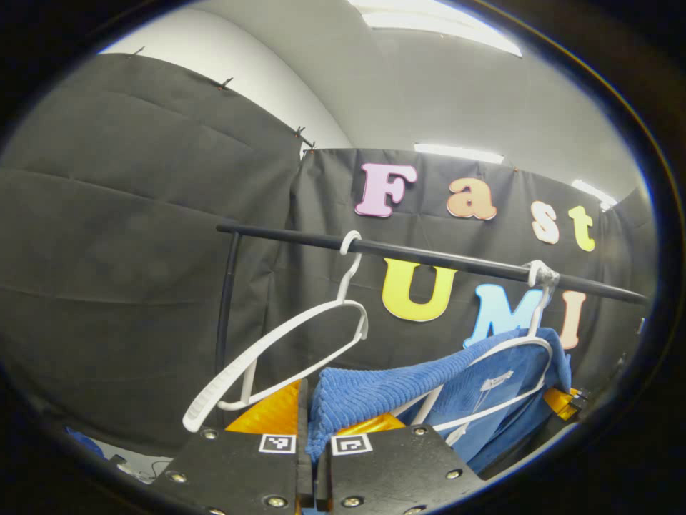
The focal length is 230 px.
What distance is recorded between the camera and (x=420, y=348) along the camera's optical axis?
2.679 ft

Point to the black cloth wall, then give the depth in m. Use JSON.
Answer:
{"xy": [128, 250], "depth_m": 0.489}

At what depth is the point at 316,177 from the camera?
116.9cm

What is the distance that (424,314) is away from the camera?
85.9 cm

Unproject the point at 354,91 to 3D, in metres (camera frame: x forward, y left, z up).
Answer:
(1.842, -0.201, 2.022)

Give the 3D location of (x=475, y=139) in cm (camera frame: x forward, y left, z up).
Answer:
(208.1, -169.0, 162.2)

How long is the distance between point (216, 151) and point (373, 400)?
1067 mm

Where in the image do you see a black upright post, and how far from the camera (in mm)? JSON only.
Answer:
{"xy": [224, 300], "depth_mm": 383}

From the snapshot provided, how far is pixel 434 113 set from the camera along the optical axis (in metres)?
1.943

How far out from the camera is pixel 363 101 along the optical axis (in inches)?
78.41

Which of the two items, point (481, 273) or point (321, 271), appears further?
point (321, 271)

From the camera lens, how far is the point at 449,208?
3.120 ft

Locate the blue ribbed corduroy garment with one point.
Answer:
(399, 390)

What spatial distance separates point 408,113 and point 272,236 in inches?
105.45

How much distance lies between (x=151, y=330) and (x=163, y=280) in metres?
0.218

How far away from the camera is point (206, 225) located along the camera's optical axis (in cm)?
76.8

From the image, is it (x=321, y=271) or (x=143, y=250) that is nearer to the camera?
(x=143, y=250)

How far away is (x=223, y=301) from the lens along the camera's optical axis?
15.07 inches

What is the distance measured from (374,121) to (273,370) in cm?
294.0

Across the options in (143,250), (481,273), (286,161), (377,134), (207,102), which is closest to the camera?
(481,273)
